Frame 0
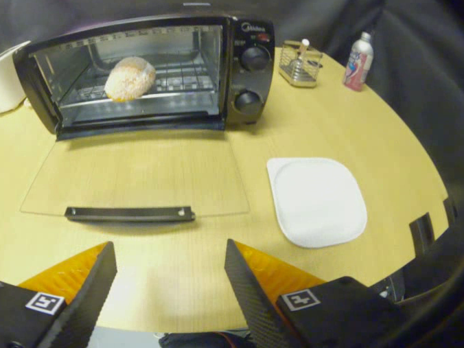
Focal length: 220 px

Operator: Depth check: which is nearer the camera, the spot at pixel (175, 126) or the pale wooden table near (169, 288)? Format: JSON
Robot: {"value": "pale wooden table near (169, 288)"}
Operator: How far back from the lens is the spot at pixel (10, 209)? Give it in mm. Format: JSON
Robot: {"value_mm": 201}
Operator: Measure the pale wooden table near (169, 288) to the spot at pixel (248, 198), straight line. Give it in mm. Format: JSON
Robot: {"value_mm": 147}
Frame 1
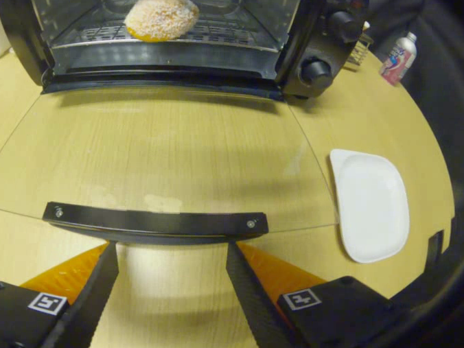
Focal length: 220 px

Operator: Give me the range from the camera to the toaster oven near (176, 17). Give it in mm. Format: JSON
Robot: {"value_mm": 134}
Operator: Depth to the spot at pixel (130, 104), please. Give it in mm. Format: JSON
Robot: {"value_mm": 214}
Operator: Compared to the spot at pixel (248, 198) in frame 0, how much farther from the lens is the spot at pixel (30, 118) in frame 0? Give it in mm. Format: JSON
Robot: {"value_mm": 55}
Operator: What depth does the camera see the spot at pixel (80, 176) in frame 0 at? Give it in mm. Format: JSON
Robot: {"value_mm": 261}
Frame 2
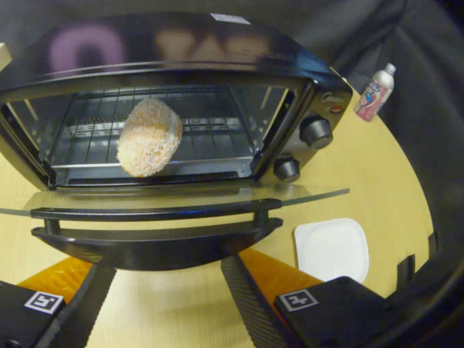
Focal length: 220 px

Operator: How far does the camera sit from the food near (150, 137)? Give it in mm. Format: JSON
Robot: {"value_mm": 184}
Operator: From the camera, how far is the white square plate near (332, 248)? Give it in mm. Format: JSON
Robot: {"value_mm": 284}
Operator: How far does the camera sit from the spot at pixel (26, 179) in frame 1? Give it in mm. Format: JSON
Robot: {"value_mm": 144}
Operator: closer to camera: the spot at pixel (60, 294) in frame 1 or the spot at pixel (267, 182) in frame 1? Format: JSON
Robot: {"value": "spot at pixel (60, 294) in frame 1"}
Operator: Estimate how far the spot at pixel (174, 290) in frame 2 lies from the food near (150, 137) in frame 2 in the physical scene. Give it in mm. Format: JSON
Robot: {"value_mm": 193}
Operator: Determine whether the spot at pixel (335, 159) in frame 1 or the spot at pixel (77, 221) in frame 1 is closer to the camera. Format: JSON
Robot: {"value": "spot at pixel (77, 221) in frame 1"}
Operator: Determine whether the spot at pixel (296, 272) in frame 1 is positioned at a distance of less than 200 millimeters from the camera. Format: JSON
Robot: {"value": true}
